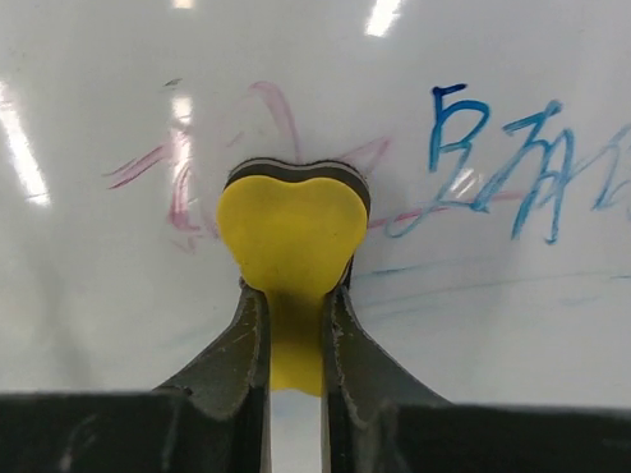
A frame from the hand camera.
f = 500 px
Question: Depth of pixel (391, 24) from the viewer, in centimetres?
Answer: 12.5 cm

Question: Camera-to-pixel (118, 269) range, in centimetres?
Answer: 15.3 cm

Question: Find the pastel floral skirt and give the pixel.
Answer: I'd need a view that shows the pastel floral skirt, and this one doesn't.

